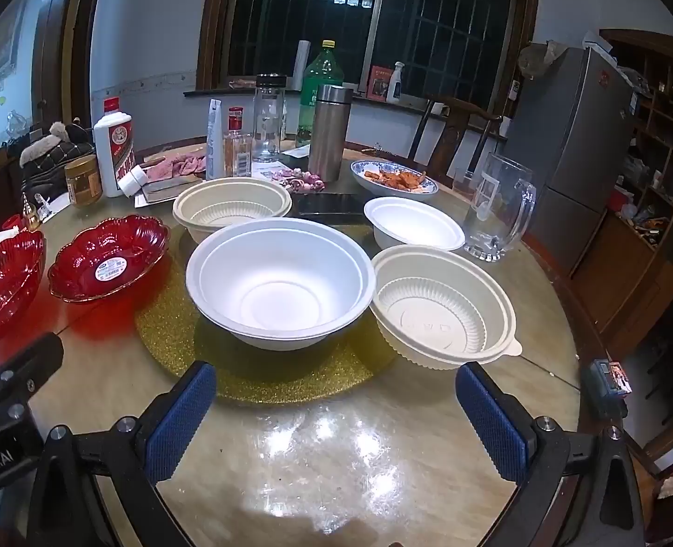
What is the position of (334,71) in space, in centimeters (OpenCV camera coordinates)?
(-0.5, -51.3, 59.6)

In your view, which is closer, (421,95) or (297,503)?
(297,503)

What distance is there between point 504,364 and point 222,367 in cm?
30.2

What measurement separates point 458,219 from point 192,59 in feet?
5.385

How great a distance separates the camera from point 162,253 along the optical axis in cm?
25.4

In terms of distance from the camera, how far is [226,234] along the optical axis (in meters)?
0.253

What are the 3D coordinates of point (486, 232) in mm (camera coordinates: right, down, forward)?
(221, -61, 379)

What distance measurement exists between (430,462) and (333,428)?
0.090 metres

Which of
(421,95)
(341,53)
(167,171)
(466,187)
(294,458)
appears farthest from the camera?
(421,95)

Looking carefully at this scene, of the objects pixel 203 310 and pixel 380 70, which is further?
pixel 380 70

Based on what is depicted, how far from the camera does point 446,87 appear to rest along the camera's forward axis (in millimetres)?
1480

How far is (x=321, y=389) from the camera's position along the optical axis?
21.7cm

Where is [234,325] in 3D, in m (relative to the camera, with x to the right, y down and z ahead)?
(-0.064, 0.033, 0.170)

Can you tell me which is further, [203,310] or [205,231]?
[205,231]

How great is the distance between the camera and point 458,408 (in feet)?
0.776

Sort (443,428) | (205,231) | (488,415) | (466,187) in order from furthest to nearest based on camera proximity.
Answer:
(466,187)
(205,231)
(443,428)
(488,415)

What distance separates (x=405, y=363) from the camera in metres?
0.271

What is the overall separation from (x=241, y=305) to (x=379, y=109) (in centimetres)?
156.0

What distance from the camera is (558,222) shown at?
114.0 cm

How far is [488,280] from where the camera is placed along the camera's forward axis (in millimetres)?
272

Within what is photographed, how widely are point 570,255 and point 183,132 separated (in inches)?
93.49

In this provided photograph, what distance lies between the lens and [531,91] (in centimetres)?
111.7

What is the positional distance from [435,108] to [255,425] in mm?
1734
